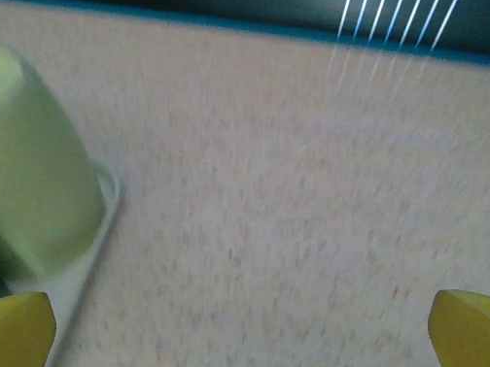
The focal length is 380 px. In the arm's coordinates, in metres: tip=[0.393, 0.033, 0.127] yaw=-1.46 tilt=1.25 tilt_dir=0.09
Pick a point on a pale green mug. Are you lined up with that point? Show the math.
Pale green mug: at (7, 168)
Where the gripper would land if lowered vertically: below the image
Error right in the image: about -0.097 m
Error up in the image: about 0.074 m
Image right, in the arm's axes = (cos(yaw), sin(yaw)) = (cos(-1.46), sin(-1.46)) = (0.111, -0.994)
Image up, in the arm's axes = (-sin(yaw), cos(yaw)) = (0.994, 0.111)
Move = error right * image right + error up * image up = -0.097 * (0.111, -0.994) + 0.074 * (0.994, 0.111) = (0.063, 0.105) m
Target = tip + move = (0.393, 0.033) + (0.063, 0.105) = (0.456, 0.138) m
Distance to move = sqrt(0.063^2 + 0.105^2) = 0.122 m
Lined up (within 0.02 m)? 0.122 >= 0.02, so no
